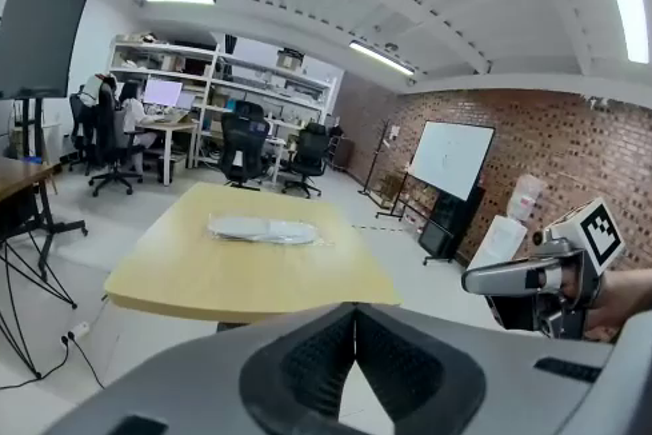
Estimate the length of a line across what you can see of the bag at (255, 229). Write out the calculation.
Real size ≈ 30.3 cm
Opposite edges: (208, 225), (316, 235)
Apparent size = √((316 - 208)² + (235 - 225)²) = 108 px
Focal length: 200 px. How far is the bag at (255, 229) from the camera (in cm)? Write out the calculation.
Depth = focal length × real size / apparent size = 200 × 30.3 / 108 = 56.1 cm
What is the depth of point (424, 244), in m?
2.625
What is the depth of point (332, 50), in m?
3.171
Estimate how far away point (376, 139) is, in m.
4.914
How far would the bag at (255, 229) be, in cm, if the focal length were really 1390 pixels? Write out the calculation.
Depth = focal length × real size / apparent size = 1390 × 30.3 / 108 = 390.0 cm
